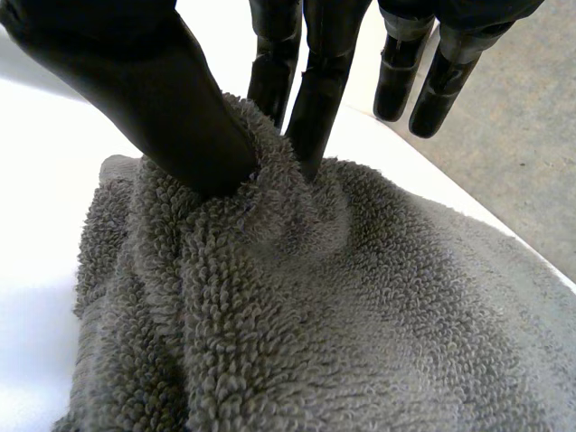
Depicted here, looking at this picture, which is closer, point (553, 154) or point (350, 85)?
point (553, 154)

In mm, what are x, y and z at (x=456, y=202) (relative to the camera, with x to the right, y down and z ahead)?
(287, -23, 609)

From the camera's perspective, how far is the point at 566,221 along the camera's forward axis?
585 millimetres

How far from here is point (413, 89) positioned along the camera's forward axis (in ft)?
2.795

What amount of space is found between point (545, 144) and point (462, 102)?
0.192 metres

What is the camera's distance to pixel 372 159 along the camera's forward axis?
1.874ft

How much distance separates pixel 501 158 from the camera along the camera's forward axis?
2.224ft

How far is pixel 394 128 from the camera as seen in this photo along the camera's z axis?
2.902 ft

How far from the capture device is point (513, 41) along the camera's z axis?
2.246ft

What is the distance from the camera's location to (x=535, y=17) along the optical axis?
0.658m

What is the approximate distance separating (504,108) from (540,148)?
108mm

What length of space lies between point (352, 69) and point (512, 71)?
31.1 cm

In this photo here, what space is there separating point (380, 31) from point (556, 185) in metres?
0.456

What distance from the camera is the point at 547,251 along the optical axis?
1.971 ft

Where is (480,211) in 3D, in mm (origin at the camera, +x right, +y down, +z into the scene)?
(352, -9, 650)
